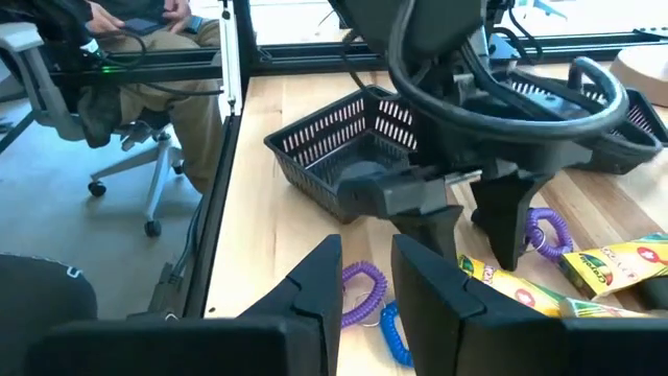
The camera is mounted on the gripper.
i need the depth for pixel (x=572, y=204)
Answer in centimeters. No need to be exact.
Approximately 33 centimeters.
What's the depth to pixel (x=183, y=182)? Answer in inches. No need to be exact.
Roughly 60 inches.
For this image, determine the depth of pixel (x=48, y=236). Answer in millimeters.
Depth: 1313 millimeters.
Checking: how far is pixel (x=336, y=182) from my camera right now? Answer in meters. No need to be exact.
The camera is 0.35 meters from pixel (x=336, y=182).
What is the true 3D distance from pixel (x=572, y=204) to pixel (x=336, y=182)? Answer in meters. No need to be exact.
Straight line: 0.24 meters.
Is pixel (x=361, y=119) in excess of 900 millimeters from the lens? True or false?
false
